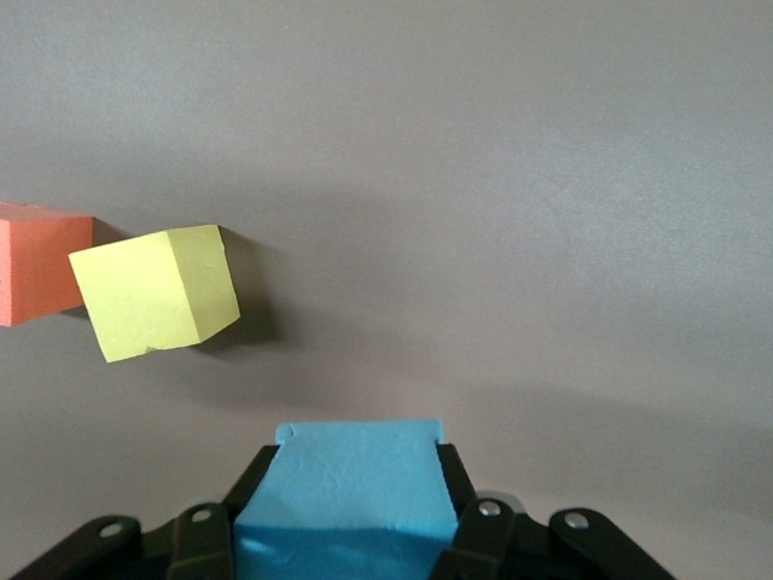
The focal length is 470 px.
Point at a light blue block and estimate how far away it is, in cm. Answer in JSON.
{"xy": [350, 502], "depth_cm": 12.2}
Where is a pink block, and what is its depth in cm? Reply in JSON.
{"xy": [39, 236], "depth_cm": 26.1}
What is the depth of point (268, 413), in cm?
31.7
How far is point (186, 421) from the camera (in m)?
0.324
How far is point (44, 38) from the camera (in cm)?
28.4
